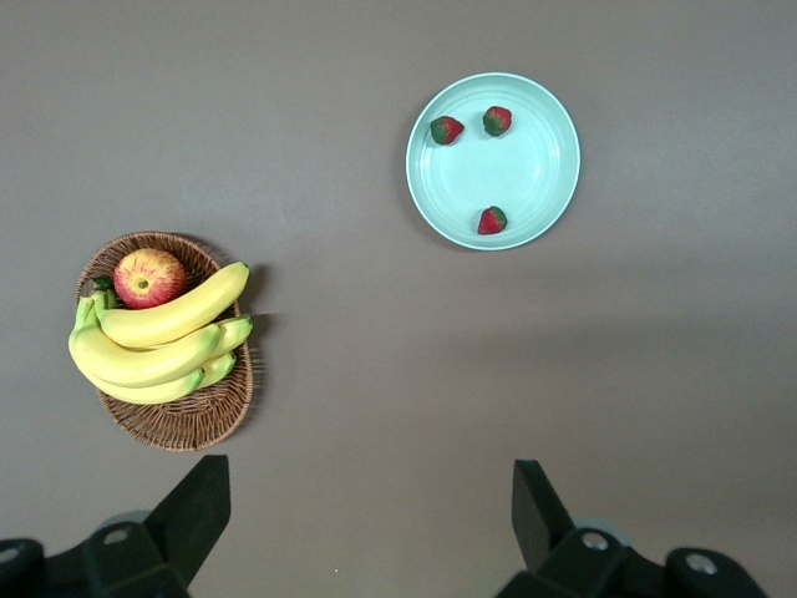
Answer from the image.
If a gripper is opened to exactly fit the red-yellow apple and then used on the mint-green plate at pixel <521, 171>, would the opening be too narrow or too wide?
Too narrow
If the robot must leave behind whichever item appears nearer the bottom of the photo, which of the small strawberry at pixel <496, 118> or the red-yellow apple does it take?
The small strawberry
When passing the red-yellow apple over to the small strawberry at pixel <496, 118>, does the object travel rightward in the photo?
Yes
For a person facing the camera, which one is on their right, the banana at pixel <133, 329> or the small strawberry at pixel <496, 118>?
The banana
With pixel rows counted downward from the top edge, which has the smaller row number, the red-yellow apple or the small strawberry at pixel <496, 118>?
The small strawberry
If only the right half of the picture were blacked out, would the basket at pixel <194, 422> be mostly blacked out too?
No
